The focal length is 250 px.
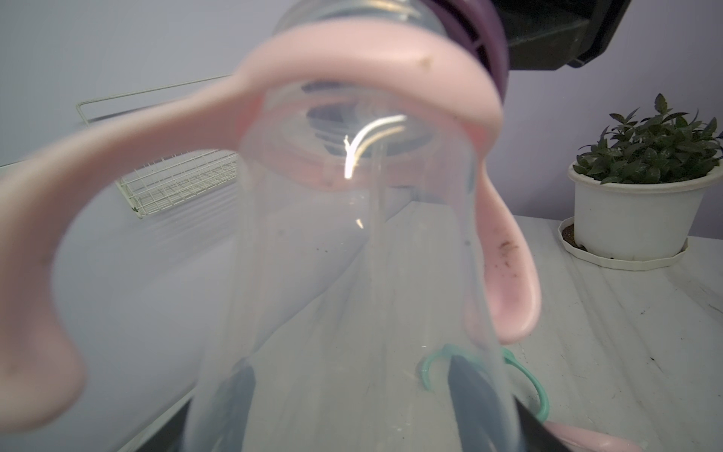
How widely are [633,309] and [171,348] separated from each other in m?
0.740

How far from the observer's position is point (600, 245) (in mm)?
438

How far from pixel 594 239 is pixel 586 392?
0.261 metres

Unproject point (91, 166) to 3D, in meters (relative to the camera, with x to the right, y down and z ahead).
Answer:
(-0.047, -0.009, 0.045)

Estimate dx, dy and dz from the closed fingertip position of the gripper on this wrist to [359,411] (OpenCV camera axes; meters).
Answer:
(0.003, 0.077, 0.088)

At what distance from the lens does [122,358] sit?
0.412m

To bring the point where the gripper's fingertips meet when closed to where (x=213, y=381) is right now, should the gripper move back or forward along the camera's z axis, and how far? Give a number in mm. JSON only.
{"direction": "back", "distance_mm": 42}

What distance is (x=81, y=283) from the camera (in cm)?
36.8

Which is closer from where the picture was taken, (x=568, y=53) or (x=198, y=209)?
(x=568, y=53)

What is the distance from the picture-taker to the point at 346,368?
0.669 ft

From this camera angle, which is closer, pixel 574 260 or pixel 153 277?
pixel 153 277

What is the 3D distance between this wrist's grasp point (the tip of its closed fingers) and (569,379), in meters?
0.365

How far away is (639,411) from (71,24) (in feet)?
2.560

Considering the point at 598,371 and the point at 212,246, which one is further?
the point at 212,246

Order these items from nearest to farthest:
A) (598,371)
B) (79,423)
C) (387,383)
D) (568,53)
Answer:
(568,53) < (387,383) < (598,371) < (79,423)

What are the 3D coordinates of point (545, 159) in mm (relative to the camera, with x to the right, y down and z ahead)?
(448, -140, 597)

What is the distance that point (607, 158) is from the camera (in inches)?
15.83

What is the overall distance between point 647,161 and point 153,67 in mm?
731

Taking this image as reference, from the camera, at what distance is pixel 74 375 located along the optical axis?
59 mm

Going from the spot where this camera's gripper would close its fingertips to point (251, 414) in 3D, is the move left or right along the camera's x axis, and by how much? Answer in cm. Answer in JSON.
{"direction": "left", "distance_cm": 2.2}

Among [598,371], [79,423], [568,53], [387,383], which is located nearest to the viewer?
[568,53]

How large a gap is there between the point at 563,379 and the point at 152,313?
61.3cm

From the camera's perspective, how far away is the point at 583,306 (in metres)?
0.386

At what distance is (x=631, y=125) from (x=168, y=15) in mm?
728

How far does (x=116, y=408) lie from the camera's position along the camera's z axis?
41.5 cm

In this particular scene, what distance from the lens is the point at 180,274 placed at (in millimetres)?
449

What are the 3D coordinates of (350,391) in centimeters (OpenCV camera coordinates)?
(-0.4, 11.5, 18.6)
